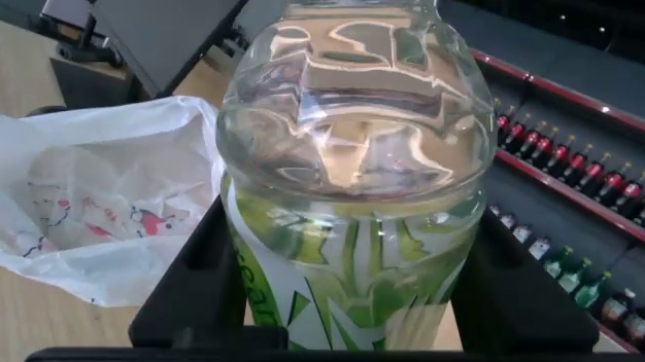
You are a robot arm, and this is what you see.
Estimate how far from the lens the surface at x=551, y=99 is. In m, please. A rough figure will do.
1.7
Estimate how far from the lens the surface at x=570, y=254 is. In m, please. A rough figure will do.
1.7
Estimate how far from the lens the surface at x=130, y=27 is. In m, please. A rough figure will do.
0.6
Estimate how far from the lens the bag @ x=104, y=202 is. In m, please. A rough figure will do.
0.4
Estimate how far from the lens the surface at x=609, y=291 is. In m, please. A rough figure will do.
1.5
